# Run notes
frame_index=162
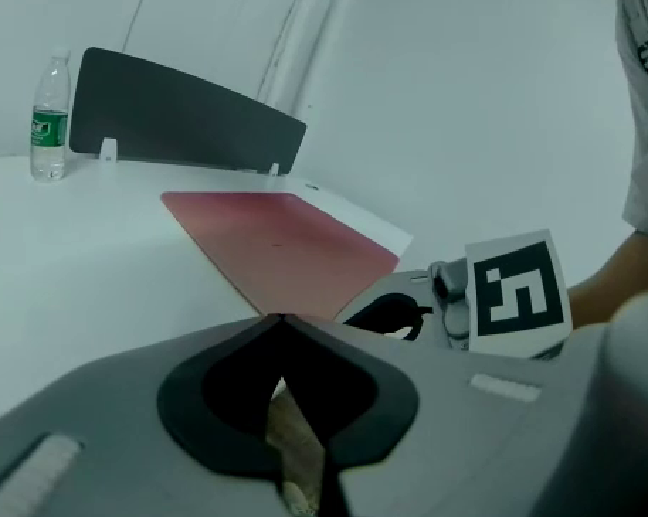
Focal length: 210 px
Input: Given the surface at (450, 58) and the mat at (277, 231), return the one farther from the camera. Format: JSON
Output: {"answer": "surface at (450, 58)"}
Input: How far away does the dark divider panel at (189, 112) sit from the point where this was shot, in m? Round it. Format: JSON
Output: {"answer_m": 0.40}
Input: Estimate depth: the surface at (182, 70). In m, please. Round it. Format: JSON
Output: {"answer_m": 0.38}
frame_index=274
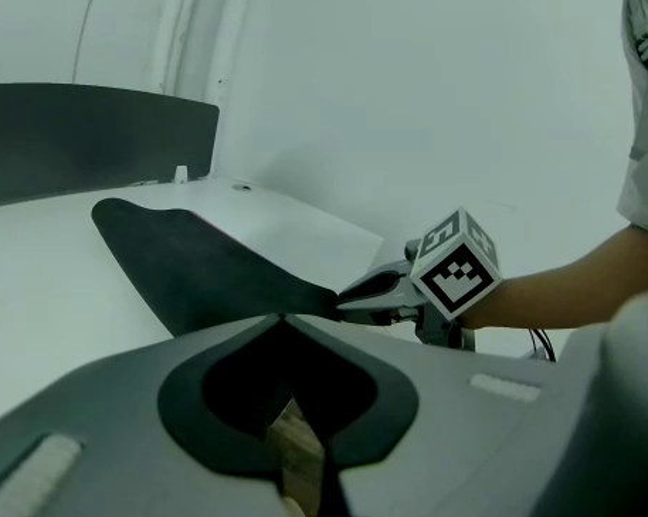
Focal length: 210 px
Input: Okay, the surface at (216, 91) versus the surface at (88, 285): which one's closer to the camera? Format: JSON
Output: {"answer": "surface at (88, 285)"}
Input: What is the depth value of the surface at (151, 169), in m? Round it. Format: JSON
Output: {"answer_m": 0.42}
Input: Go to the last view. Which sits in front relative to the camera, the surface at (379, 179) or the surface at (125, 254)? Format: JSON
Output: {"answer": "surface at (125, 254)"}
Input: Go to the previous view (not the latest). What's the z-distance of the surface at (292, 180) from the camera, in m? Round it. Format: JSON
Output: {"answer_m": 0.90}
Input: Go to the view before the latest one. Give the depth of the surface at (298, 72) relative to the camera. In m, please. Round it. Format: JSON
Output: {"answer_m": 0.71}
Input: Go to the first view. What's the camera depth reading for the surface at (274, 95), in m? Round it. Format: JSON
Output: {"answer_m": 0.61}
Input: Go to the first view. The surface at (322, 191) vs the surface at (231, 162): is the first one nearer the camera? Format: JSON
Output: {"answer": false}
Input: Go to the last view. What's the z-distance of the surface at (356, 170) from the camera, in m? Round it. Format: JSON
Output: {"answer_m": 0.64}
